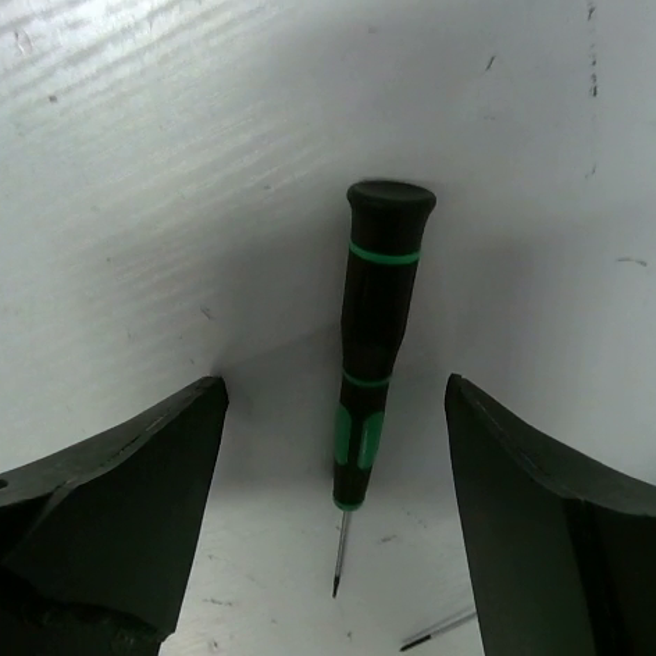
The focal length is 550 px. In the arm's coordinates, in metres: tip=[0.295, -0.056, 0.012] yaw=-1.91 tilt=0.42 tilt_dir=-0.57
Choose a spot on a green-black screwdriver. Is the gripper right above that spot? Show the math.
Green-black screwdriver: at (377, 323)
Going straight down, the gripper lands at: (334, 391)
Error right in the image ≈ 0.010 m
Error up in the image ≈ 0.026 m
Image right, in the arm's axes = (cos(yaw), sin(yaw)) = (cos(-1.91), sin(-1.91)) = (-0.333, -0.943)
Image up, in the arm's axes = (-sin(yaw), cos(yaw)) = (0.943, -0.333)
Move = error right × image right + error up × image up = 0.010 × (-0.333, -0.943) + 0.026 × (0.943, -0.333) = (0.021, -0.018) m
Target = tip + move = (0.295, -0.056) + (0.021, -0.018) = (0.316, -0.074) m
Distance to move = √(0.021² + (-0.018)²) = 0.028 m
Lined up (within 0.02 m)? 0.028 ≥ 0.02, so no
